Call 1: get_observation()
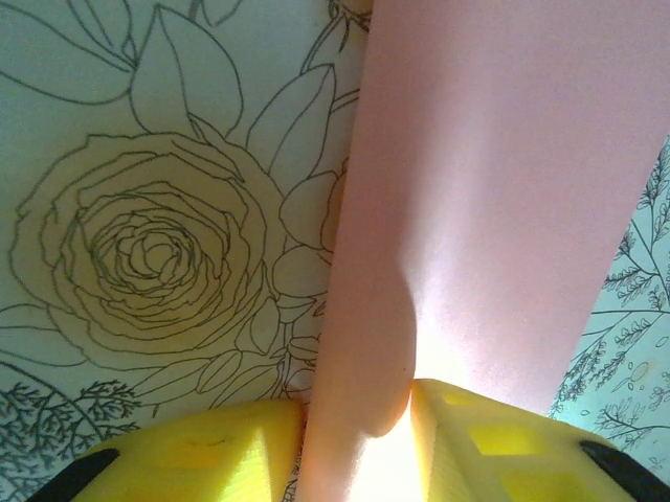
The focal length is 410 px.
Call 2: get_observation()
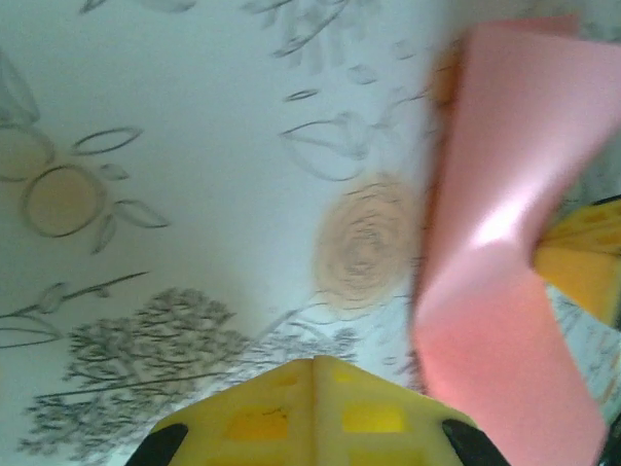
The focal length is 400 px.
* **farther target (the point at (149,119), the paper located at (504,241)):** The paper located at (504,241)
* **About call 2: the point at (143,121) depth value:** 7.2 centimetres
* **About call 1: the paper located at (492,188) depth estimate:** 8.4 centimetres
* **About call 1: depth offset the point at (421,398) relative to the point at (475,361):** -2.1 centimetres
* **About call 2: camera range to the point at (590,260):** 16.4 centimetres
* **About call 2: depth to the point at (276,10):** 8.1 centimetres
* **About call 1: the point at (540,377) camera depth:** 12.3 centimetres
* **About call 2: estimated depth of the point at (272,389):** 7.5 centimetres
